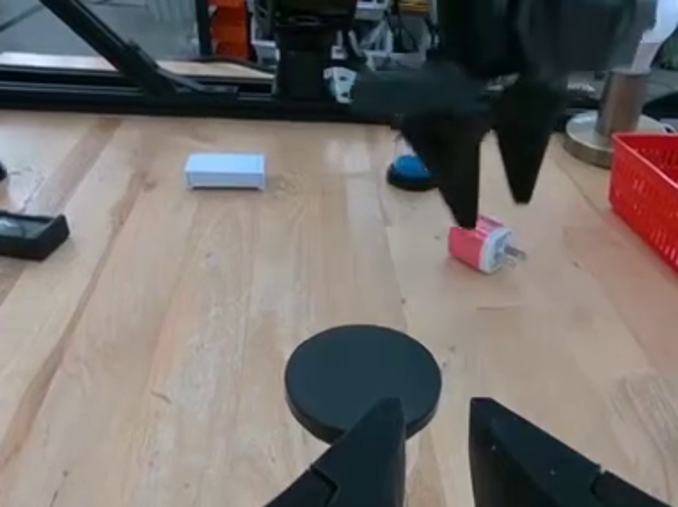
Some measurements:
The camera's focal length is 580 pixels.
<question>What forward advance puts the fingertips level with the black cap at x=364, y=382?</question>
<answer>about 5.2 centimeters</answer>
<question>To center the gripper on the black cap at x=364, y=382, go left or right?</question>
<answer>left</answer>
